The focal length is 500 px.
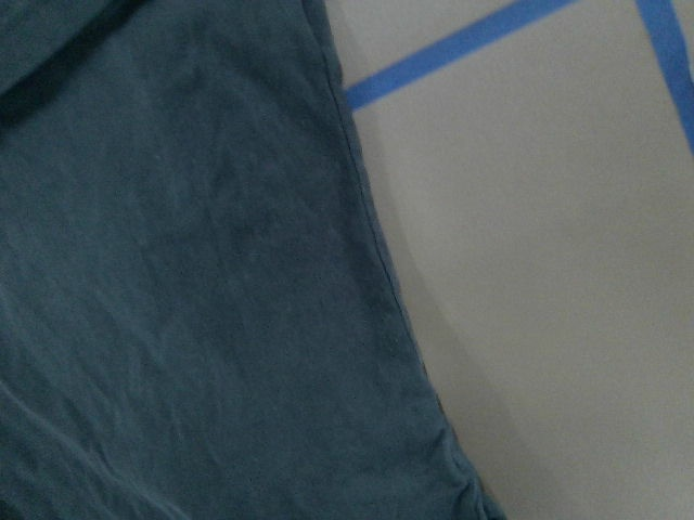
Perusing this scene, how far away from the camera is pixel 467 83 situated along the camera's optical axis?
193mm

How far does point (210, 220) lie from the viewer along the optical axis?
0.23 metres

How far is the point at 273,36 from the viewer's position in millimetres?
207

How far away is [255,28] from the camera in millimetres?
208

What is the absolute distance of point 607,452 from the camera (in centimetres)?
20.5

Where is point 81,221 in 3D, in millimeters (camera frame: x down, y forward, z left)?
(-18, 251, 133)

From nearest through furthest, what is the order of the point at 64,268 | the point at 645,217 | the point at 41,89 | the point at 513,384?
1. the point at 645,217
2. the point at 513,384
3. the point at 41,89
4. the point at 64,268

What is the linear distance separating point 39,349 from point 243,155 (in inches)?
6.71

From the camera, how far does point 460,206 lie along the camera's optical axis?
0.20 metres

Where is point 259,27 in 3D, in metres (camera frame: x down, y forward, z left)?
(-0.096, 0.207, 0.037)

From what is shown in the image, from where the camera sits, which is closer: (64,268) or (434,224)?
(434,224)

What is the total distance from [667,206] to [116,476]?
296 millimetres

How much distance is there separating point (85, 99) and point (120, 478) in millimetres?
200

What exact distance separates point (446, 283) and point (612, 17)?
0.11m

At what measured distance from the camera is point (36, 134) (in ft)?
0.80

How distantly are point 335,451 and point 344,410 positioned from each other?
0.072ft

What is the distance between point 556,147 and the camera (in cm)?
18.9

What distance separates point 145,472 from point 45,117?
189 mm

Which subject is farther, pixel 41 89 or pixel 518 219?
pixel 41 89

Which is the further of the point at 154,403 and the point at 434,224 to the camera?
the point at 154,403

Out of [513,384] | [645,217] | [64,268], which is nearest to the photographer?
[645,217]

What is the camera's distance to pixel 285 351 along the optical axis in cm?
23.2

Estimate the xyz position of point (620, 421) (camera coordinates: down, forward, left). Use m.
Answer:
(0.066, 0.202, -0.110)
